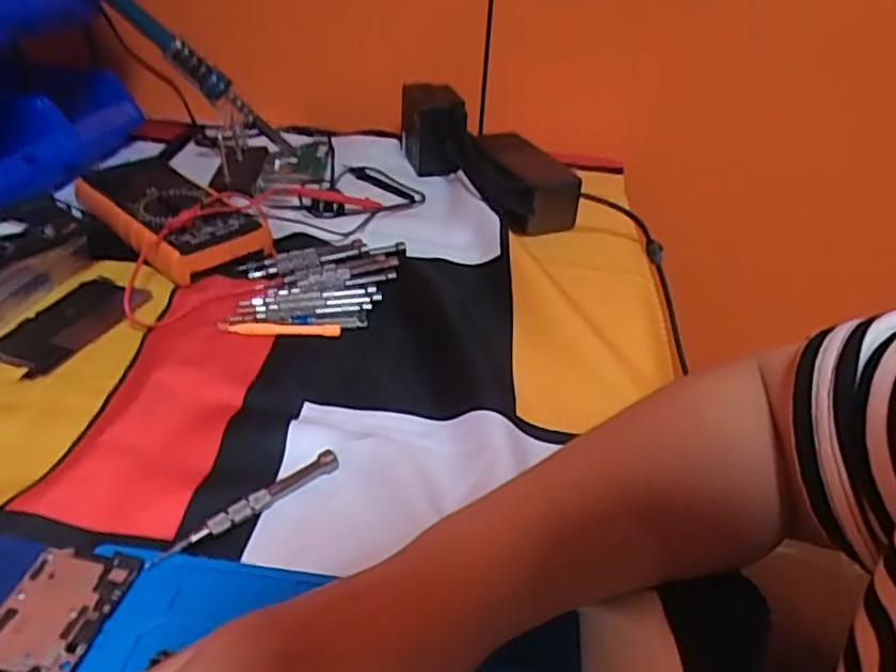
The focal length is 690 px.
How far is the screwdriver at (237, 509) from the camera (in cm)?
34.7
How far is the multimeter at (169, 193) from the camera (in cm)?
57.0
